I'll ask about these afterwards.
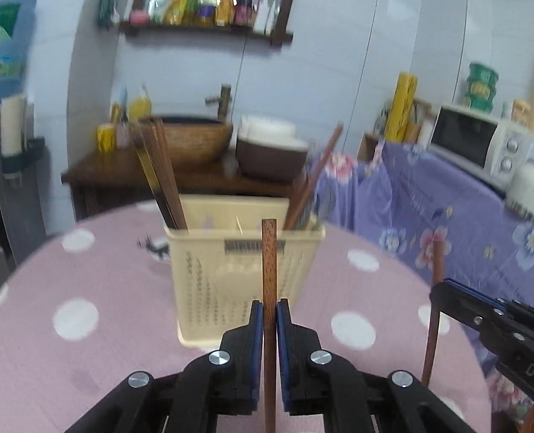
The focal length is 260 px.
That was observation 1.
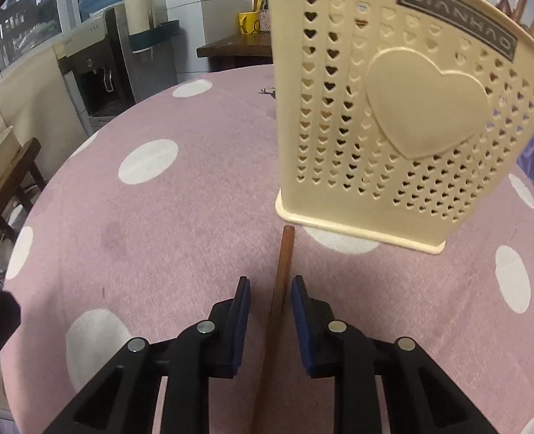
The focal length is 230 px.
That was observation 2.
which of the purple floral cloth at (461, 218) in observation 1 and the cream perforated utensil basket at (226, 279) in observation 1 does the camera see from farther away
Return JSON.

{"value": "purple floral cloth"}

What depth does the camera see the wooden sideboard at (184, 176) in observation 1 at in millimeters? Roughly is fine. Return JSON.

{"value_mm": 759}

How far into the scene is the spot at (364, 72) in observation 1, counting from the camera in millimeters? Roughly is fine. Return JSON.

{"value_mm": 1128}

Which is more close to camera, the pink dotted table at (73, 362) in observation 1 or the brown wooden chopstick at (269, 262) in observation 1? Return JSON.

{"value": "brown wooden chopstick"}

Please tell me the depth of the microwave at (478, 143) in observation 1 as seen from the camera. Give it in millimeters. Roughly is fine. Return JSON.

{"value_mm": 691}

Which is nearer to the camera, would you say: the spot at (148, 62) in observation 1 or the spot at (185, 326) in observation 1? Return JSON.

{"value": "spot at (185, 326) in observation 1"}

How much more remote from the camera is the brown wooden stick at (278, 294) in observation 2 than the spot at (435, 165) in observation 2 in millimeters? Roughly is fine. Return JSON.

{"value_mm": 38}

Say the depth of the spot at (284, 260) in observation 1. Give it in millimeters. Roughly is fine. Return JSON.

{"value_mm": 233}

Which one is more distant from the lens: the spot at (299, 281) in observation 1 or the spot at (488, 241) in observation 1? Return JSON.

{"value": "spot at (488, 241) in observation 1"}

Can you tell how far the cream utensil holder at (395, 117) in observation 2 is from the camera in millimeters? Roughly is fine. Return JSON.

{"value_mm": 76}

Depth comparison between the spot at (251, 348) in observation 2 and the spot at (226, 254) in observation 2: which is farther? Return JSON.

{"value": "spot at (226, 254) in observation 2"}

